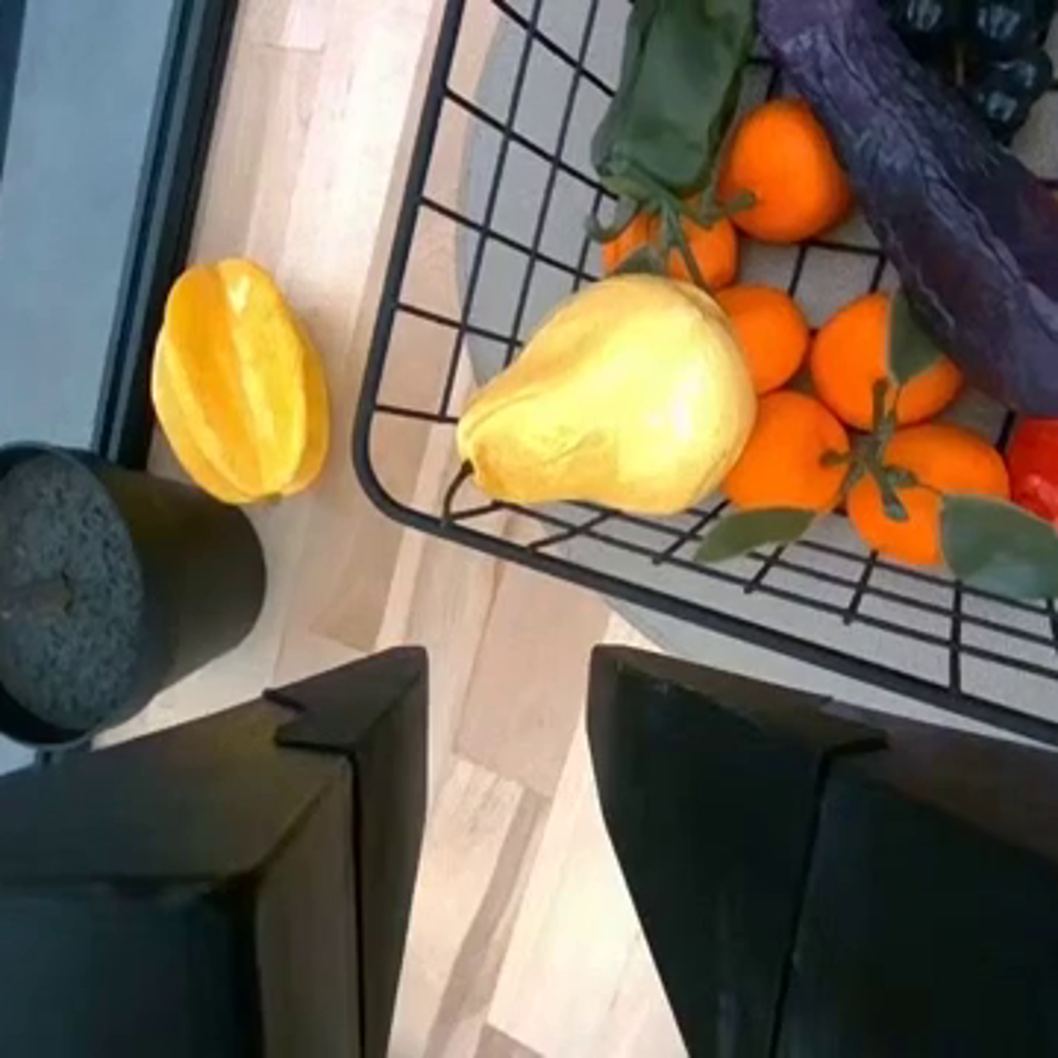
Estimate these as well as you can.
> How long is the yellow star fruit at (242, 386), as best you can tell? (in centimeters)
The longest side of the yellow star fruit at (242, 386) is approximately 10.7 centimeters.
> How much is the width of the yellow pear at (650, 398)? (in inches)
Measured across, the yellow pear at (650, 398) comes to 3.2 inches.
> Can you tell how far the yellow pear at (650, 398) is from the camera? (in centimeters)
In this image, the depth of the yellow pear at (650, 398) is roughly 28.4 centimeters.
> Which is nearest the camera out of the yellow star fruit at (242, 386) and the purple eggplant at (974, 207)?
The nearer to the camera, of the yellow star fruit at (242, 386) and the purple eggplant at (974, 207), is the purple eggplant.
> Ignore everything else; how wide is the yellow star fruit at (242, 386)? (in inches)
The yellow star fruit at (242, 386) is roughly 2.8 inches across.
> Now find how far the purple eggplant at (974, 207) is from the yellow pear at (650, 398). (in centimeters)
The straight-line distance between the yellow pear at (650, 398) and the purple eggplant at (974, 207) is 10.3 centimeters.
